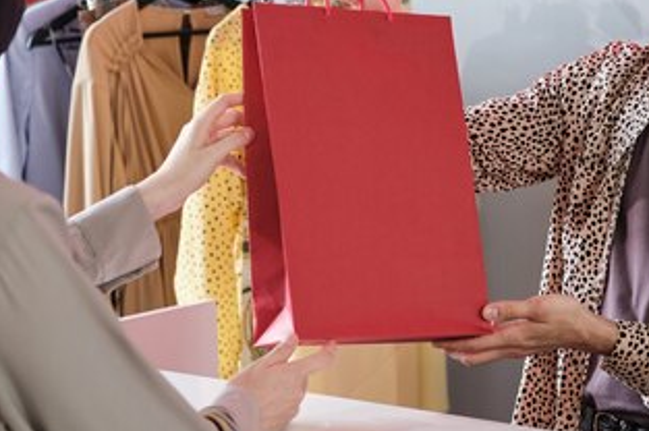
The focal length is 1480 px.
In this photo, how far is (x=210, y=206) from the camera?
2.92 m

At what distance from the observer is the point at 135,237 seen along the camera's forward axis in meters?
1.91

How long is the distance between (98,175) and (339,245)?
1460 millimetres

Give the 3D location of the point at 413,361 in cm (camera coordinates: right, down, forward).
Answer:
(20, 33, 341)

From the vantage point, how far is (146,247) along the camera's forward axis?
1918 millimetres

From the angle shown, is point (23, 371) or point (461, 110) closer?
point (23, 371)

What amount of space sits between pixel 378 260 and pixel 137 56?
5.02 ft

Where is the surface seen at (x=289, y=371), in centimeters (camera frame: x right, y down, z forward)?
(-4, 18, 172)

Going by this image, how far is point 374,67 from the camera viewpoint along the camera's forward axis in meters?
1.89

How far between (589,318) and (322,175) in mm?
434

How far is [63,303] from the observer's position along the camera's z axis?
135 centimetres

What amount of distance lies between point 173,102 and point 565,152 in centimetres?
120

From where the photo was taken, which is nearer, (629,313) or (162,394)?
(162,394)

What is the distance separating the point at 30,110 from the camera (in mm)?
3352

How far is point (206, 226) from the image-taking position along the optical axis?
292 centimetres

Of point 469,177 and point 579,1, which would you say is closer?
point 469,177

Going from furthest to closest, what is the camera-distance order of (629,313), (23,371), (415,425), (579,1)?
(579,1), (629,313), (415,425), (23,371)

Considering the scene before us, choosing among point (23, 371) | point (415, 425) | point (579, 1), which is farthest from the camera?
point (579, 1)

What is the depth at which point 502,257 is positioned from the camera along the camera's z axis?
12.2 feet

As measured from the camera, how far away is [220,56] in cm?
295

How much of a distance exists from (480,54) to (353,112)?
1894 mm

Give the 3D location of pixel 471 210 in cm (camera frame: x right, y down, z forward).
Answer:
(19, -1, 191)

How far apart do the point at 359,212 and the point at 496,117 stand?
57 cm
